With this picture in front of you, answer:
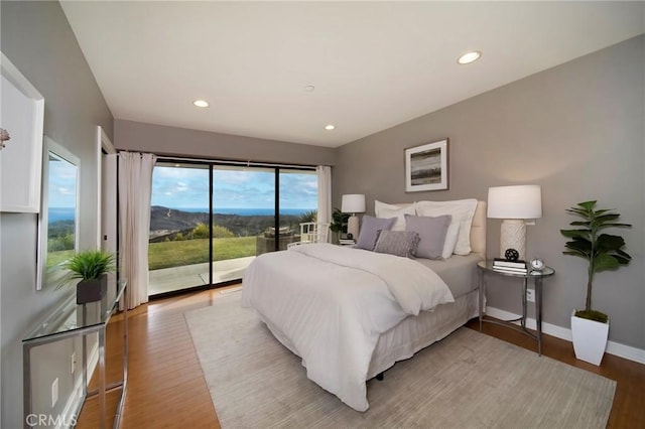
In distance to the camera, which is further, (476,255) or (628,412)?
(476,255)

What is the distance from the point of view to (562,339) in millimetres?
2299

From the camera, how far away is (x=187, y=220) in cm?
387

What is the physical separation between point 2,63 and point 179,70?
1.55 meters

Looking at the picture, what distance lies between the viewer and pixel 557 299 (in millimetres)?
2332

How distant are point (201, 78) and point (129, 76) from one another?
1.99 feet

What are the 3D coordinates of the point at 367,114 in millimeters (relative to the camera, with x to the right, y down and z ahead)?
(596, -1333, 3312)

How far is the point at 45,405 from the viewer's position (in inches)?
48.8

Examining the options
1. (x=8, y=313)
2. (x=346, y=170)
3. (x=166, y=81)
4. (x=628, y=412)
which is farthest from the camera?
(x=346, y=170)

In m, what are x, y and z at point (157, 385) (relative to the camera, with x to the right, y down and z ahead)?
(-1.21, 1.25, 1.82)

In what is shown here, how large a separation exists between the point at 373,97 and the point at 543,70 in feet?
5.15

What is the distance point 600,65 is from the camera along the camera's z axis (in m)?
2.05

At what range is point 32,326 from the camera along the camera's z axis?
3.79ft

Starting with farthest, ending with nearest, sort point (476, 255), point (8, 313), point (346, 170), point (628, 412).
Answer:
point (346, 170) > point (476, 255) > point (628, 412) > point (8, 313)

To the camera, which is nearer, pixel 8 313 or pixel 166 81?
pixel 8 313

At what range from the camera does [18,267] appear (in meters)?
1.04

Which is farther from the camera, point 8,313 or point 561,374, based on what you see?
point 561,374

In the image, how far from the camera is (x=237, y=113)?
312cm

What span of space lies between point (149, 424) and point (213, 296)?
228cm

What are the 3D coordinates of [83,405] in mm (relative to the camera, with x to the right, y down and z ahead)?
(-1590, 1269, 1655)

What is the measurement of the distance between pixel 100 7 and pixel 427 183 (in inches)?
135

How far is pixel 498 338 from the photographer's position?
7.72 feet

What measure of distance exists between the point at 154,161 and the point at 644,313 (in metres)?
5.22
